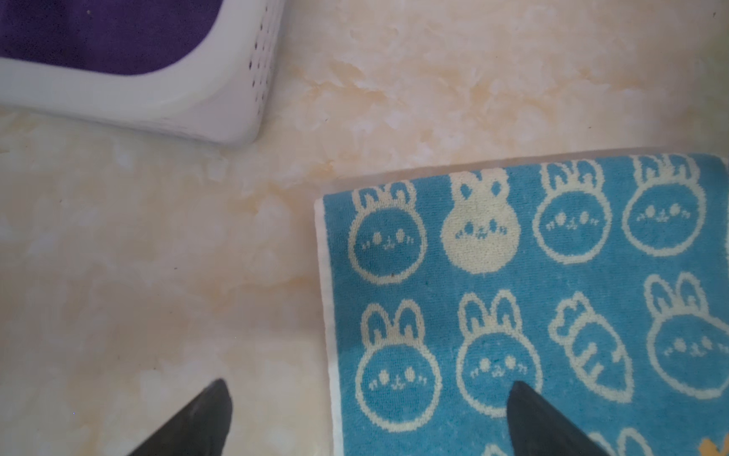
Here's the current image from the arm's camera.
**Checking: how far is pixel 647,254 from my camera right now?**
0.174 meters.

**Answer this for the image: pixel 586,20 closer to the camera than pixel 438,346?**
No.

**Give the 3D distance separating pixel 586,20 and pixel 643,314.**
0.204 meters.

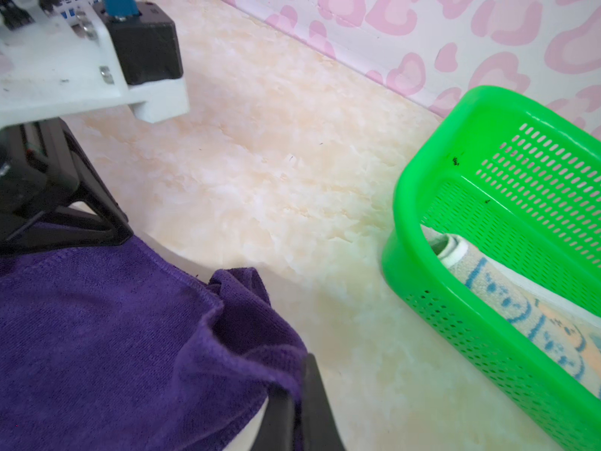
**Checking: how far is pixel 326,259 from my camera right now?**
0.249 meters.

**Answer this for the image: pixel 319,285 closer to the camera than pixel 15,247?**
No.

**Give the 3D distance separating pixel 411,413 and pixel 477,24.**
0.438 meters.

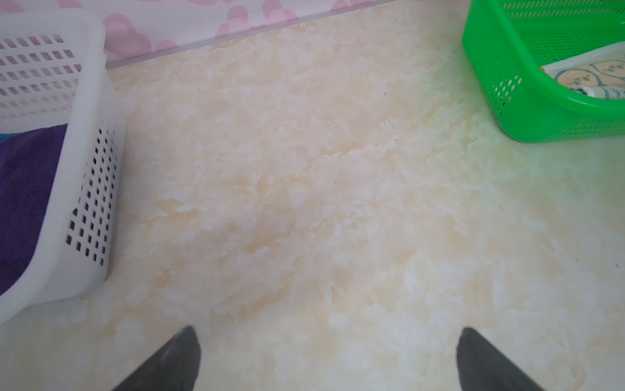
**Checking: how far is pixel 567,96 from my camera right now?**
0.221 meters.

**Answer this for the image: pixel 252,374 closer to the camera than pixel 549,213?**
Yes.

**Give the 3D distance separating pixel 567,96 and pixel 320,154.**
0.235 meters.

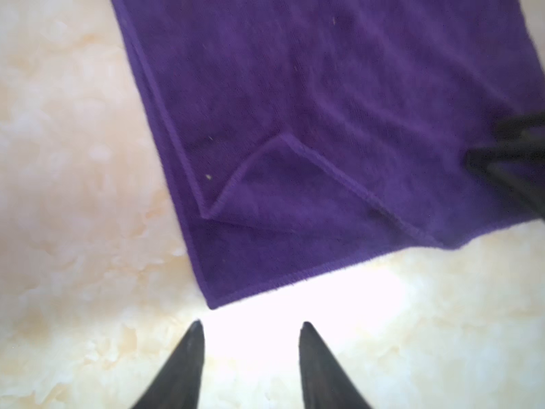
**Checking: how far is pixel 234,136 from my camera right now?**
0.168 meters.

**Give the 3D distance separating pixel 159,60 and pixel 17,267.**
0.184 meters.

